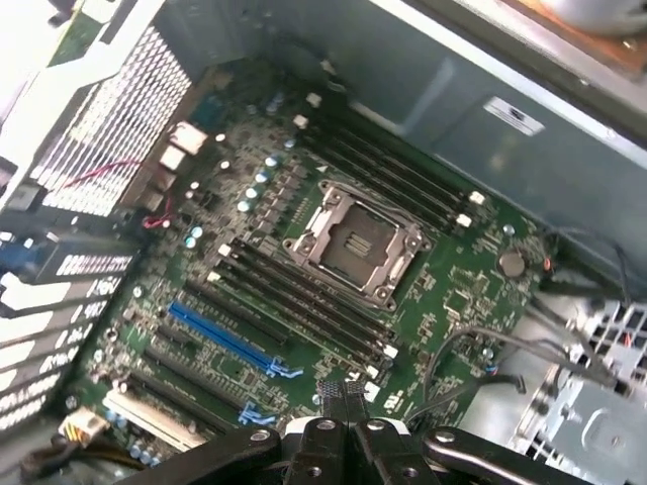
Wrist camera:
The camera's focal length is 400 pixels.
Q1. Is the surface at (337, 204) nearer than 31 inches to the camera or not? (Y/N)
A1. Y

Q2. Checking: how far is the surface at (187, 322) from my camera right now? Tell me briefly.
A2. 12.0 inches.

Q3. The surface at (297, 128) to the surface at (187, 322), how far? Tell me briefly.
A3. ~6.8 inches

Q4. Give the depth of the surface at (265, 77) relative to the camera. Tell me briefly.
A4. It's 12.7 inches away.

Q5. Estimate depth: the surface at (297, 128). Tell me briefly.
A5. Estimated at 12.4 inches.

